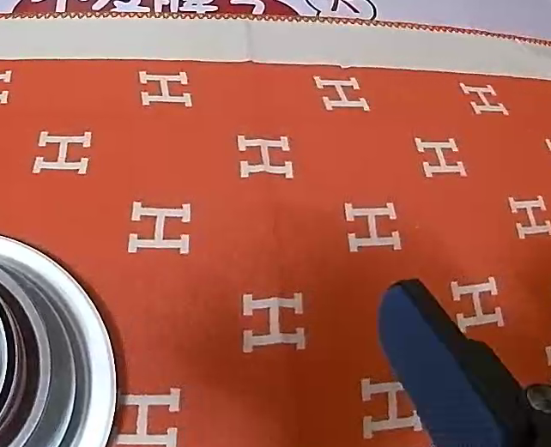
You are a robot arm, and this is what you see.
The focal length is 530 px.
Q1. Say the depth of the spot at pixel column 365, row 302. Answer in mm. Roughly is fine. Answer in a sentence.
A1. Relative to the camera, the spot at pixel column 365, row 302 sits at a depth of 401 mm.

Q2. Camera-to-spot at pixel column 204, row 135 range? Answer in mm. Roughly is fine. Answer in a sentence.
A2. Looking through the camera, the spot at pixel column 204, row 135 is about 455 mm away.

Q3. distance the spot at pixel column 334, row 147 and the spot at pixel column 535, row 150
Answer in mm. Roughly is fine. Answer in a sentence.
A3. The distance of the spot at pixel column 334, row 147 from the spot at pixel column 535, row 150 is about 238 mm.

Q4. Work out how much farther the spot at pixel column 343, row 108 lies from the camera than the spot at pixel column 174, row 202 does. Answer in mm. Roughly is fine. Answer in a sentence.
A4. From the viewpoint, the spot at pixel column 343, row 108 is farther than the spot at pixel column 174, row 202 by approximately 87 mm.

